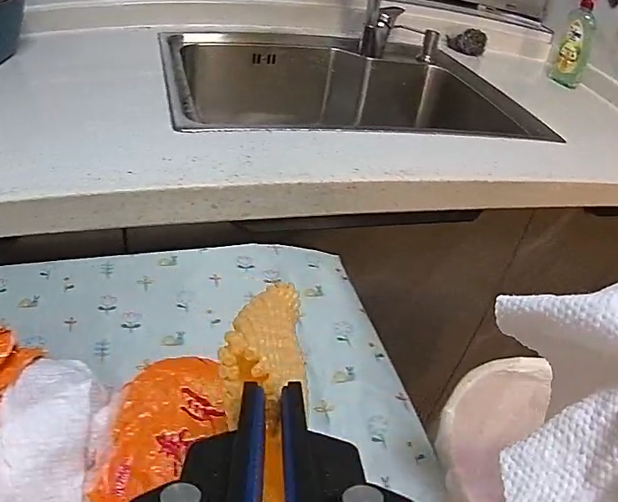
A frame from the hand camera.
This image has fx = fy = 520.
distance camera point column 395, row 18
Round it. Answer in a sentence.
Its depth is about 35 in.

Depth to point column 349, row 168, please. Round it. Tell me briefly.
Approximately 20 in.

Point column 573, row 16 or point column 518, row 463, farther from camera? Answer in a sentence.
It would be point column 573, row 16.

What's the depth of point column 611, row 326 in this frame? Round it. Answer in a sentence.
Its depth is about 7 in.

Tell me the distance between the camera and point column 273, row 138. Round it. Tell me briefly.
22 in, roughly.

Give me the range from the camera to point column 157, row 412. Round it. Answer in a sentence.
I'd say 12 in.

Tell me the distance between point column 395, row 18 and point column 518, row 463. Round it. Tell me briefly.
35 in or so.

